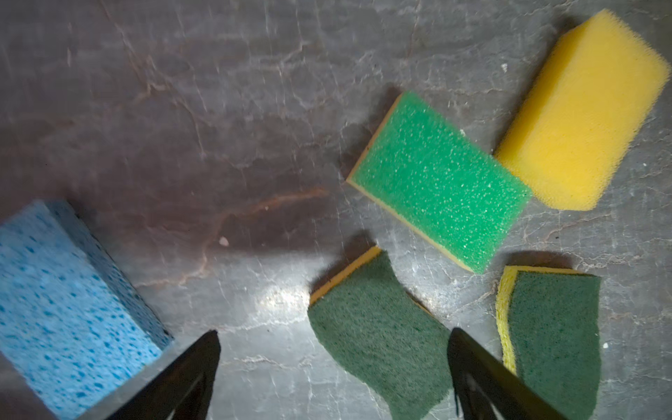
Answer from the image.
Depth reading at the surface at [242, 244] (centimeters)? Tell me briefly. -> Around 17.1 cm.
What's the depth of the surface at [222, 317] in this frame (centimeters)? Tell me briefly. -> Estimated at 17.4 cm.
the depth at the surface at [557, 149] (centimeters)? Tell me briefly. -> Somewhere near 16.0 cm.
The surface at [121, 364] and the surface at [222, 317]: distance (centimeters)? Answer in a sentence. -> I get 6.4 cm.
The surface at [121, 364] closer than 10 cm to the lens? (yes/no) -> No
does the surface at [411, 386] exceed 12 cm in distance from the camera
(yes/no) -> Yes
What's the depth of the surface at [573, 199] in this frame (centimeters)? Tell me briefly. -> Looks like 16.5 cm.
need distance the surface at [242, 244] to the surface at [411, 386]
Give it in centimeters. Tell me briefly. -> 15.2 cm
